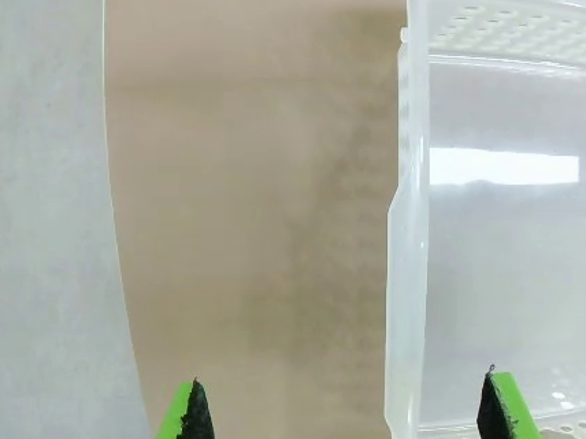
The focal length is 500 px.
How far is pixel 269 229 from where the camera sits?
222 millimetres

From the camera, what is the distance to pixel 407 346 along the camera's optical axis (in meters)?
0.15

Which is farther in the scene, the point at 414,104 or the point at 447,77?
the point at 447,77

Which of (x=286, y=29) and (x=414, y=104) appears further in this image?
(x=286, y=29)

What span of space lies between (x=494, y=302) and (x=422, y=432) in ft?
0.26

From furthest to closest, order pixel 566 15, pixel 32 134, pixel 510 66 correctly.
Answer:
pixel 32 134 > pixel 510 66 > pixel 566 15

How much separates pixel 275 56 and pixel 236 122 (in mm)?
33

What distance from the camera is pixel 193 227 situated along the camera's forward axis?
22.3cm

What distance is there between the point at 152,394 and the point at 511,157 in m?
0.21

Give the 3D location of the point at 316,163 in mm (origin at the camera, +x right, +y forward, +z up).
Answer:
(10, 216, 25)

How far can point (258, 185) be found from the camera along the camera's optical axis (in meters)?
0.22

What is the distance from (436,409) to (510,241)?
9.5 cm

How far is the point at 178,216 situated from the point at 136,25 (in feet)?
0.30

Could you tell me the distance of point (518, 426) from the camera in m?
0.11

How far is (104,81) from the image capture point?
0.698 ft

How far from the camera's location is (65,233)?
817 mm

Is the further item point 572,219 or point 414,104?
point 572,219

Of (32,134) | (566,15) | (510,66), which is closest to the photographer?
(566,15)

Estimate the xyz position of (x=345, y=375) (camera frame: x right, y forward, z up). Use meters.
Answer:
(0.025, 0.234, -0.076)

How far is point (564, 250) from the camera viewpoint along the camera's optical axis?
21.9cm

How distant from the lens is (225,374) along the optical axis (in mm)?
236

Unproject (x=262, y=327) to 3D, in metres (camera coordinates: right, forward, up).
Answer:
(-0.015, 0.231, -0.051)

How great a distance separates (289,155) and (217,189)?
0.117 feet
